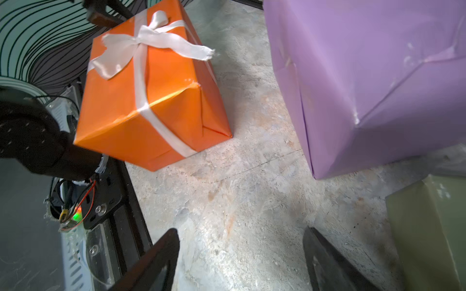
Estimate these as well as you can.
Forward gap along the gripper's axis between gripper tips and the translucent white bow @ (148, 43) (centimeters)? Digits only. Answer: 14.1
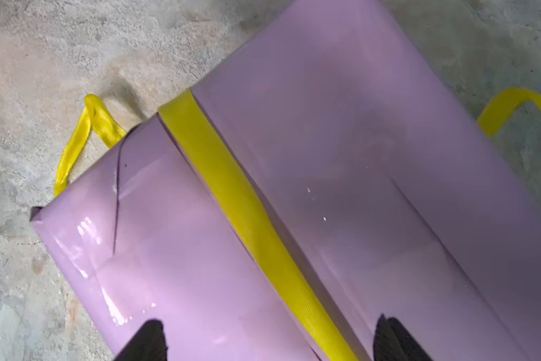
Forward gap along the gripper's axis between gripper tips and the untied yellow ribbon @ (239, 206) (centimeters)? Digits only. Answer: 4.5
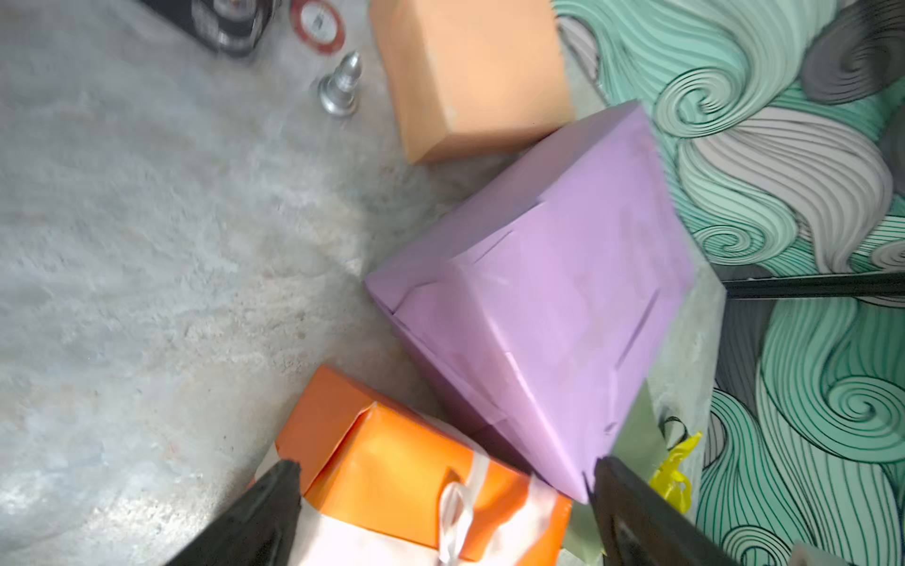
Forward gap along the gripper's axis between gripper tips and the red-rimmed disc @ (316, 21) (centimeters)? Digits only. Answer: 24.5
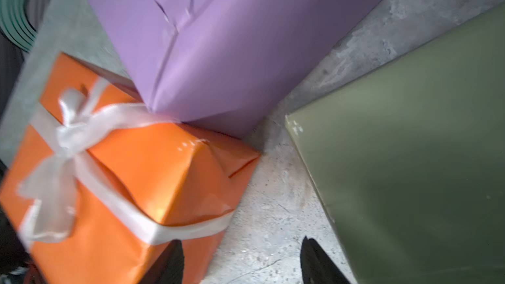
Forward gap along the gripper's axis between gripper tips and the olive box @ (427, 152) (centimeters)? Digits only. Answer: 4.3
